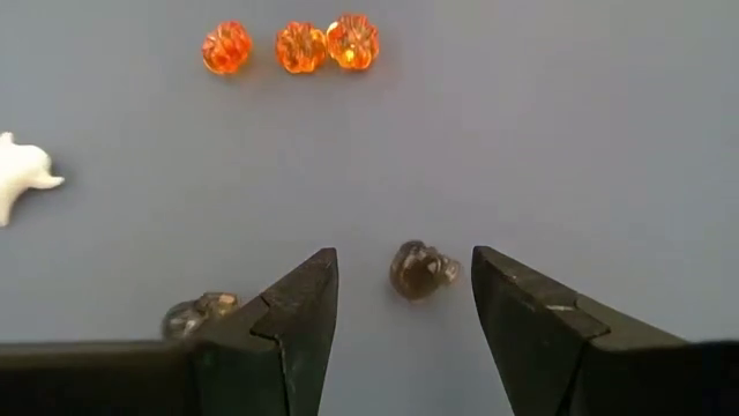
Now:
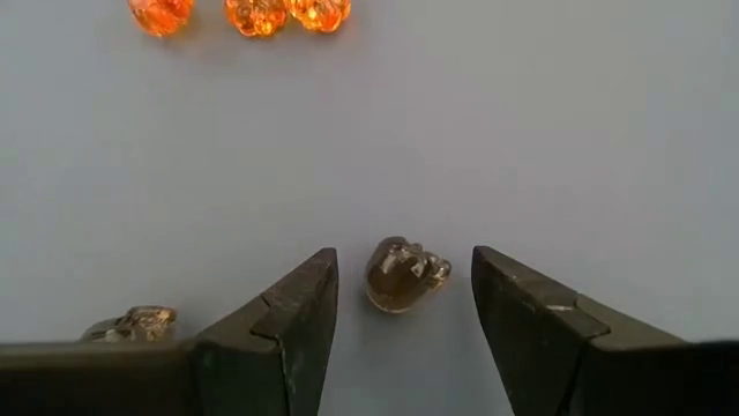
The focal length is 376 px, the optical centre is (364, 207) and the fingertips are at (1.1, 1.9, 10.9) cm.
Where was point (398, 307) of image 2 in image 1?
[417, 298]
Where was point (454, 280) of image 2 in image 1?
[462, 277]
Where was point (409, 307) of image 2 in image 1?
[425, 298]
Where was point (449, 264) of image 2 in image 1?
[458, 263]
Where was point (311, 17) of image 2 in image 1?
[348, 57]
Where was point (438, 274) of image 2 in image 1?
[449, 271]
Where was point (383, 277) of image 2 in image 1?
[405, 273]
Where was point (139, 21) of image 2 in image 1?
[207, 62]
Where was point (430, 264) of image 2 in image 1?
[443, 262]
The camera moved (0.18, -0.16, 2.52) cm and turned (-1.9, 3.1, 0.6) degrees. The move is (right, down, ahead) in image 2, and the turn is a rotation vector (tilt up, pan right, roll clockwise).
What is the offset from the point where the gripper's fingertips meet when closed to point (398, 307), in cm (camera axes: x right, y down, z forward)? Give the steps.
Match in image 1: (417, 298)
Lens distortion: small
With the camera's turn undone = (417, 298) rotated by (1.9, -3.1, -0.6) degrees = (397, 284)
Disparity in y = 284 - 307 = -23 px
Pixels from centre = 284 - 207 = 77 px
Depth = (focal length × move down - pixels from centre × move ahead) / disparity = (376 × (-0.16) - 77 × 2.52) / (-23) = (-60.16 - 194.04) / (-23) = -254.2 / (-23) = 11.1 cm
Right of the camera = (x - centre x) × depth / focal length = (398 - 364) × 11.1 / 376 = 1.0 cm
Down from the camera = (y - centre y) × depth / focal length = (307 - 207) × 11.1 / 376 = 3.0 cm
Offset = (right, down, depth) - fingertips = (1.0, 3.0, 11.1) - (1.1, 1.9, 10.9) = (-0.1, 1.1, 0.2) cm
Between the fingers? maybe
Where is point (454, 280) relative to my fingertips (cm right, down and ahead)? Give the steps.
Match in image 1: (462, 277)
Lens distortion: small
With the camera's turn undone = (462, 277) rotated by (1.9, -3.1, -0.6) degrees = (441, 262)
Disparity in y = 262 - 280 = -18 px
Pixels from centre = 262 - 207 = 55 px
Depth = (focal length × move down - pixels from centre × move ahead) / disparity = (376 × (-0.16) - 55 × 2.52) / (-18) = (-60.16 - 138.6) / (-18) = -198.76 / (-18) = 11.0 cm
Right of the camera = (x - centre x) × depth / focal length = (454 - 364) × 11.0 / 376 = 2.6 cm
Down from the camera = (y - centre y) × depth / focal length = (280 - 207) × 11.0 / 376 = 2.1 cm
Offset = (right, down, depth) - fingertips = (2.6, 2.1, 11.0) - (1.1, 1.9, 10.9) = (1.5, 0.2, 0.1) cm
Between the fingers? yes
